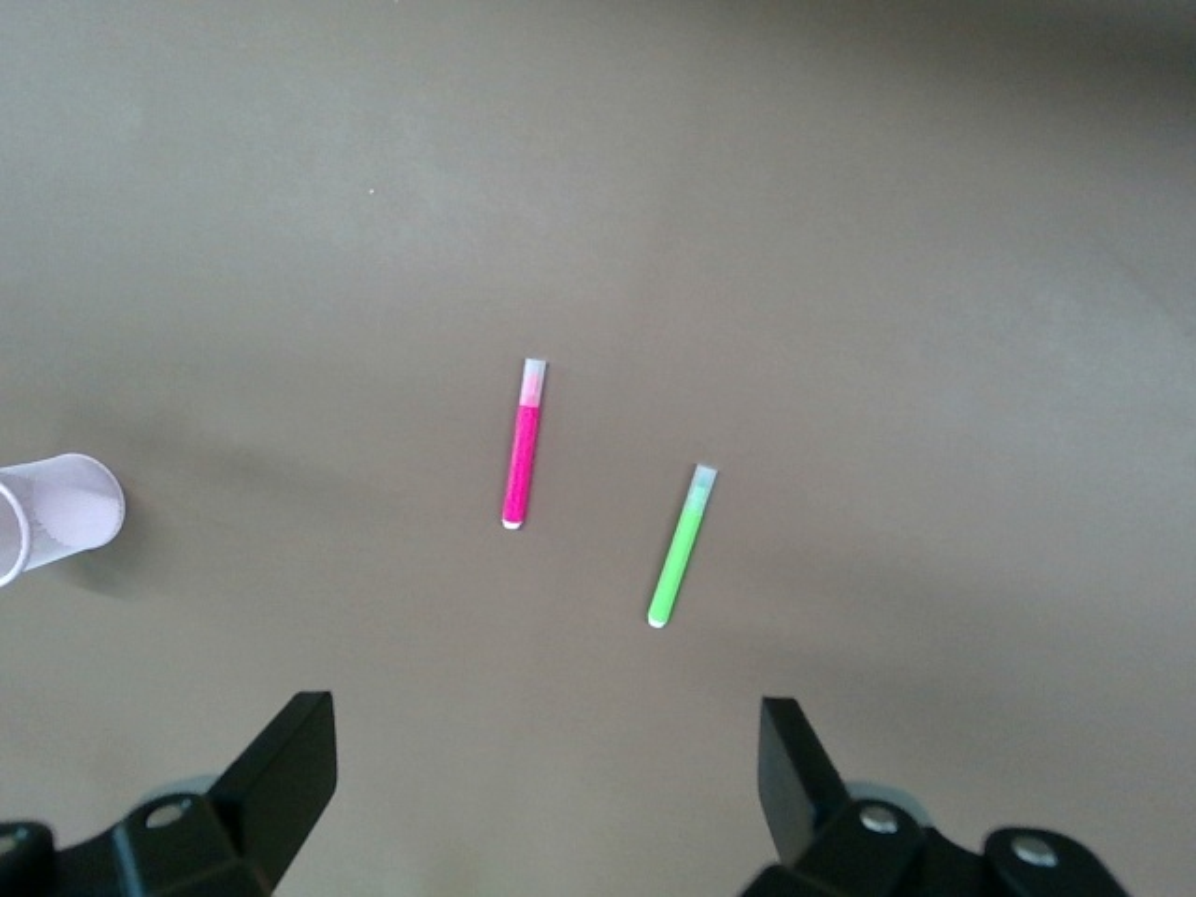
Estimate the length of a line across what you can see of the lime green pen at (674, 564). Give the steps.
Real span ≈ 13.2 cm
Edge pixels: (654, 626), (708, 467)
Span in the image = √((708 − 654)² + (626 − 467)²) = 168 px
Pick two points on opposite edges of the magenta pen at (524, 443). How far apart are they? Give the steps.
Real span ≈ 13.4 cm
Edge pixels: (512, 529), (536, 359)
Span in the image = √((536 − 512)² + (529 − 359)²) = 172 px
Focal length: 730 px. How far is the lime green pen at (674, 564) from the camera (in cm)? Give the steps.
Distance from the camera = focal length × real span / span in the image = 730 × 13.2 / 168 = 57.4 cm
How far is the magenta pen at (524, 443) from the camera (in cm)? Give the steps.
Distance from the camera = focal length × real span / span in the image = 730 × 13.4 / 172 = 56.9 cm
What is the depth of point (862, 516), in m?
0.546
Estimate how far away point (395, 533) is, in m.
0.583
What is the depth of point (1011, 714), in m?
0.557
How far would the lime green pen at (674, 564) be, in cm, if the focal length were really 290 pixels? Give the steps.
Distance from the camera = focal length × real span / span in the image = 290 × 13.2 / 168 = 22.8 cm
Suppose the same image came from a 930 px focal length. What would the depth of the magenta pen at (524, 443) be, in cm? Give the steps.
Distance from the camera = focal length × real span / span in the image = 930 × 13.4 / 172 = 72.5 cm
